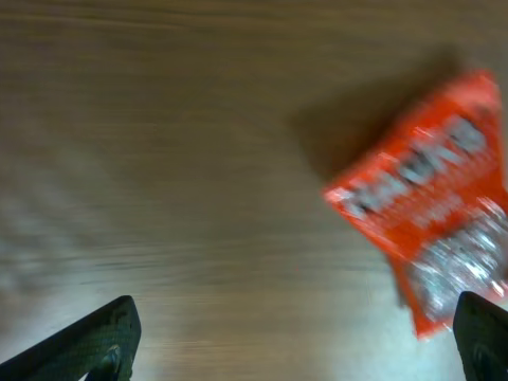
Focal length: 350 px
TCP lateral offset to the red bag at pixel <421, 196>: right: 7.4 cm
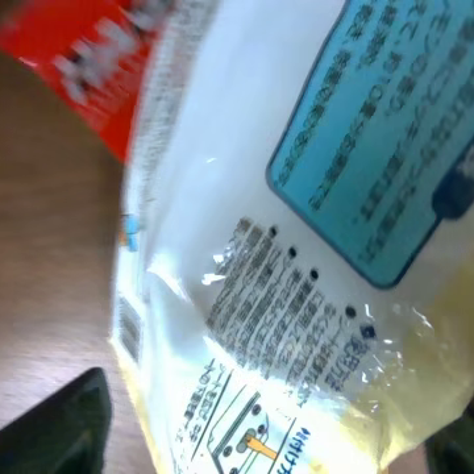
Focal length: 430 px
TCP lateral offset to the crinkled red packet at pixel <83, 40>: left: 6.5 cm
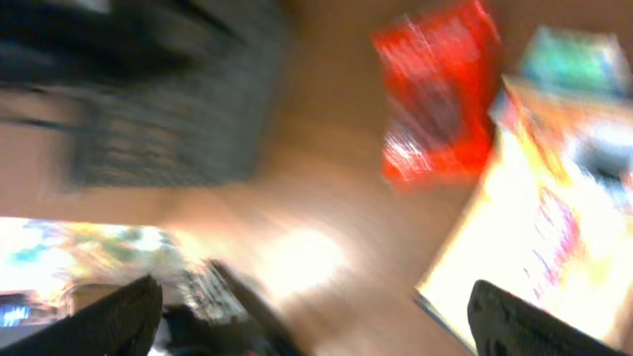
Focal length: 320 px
TCP lateral offset to the red bag at pixel <438, 50>: right: 12.5 cm
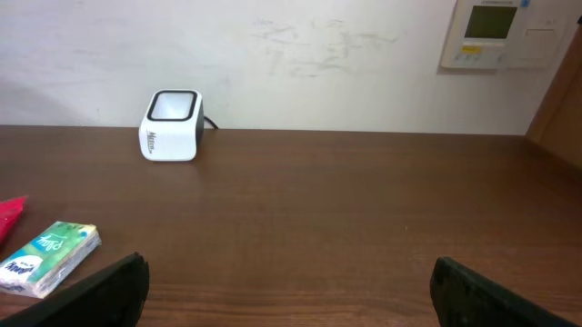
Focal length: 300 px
TCP lateral offset to the green packet at pixel <35, 269>: left: 22.6 cm
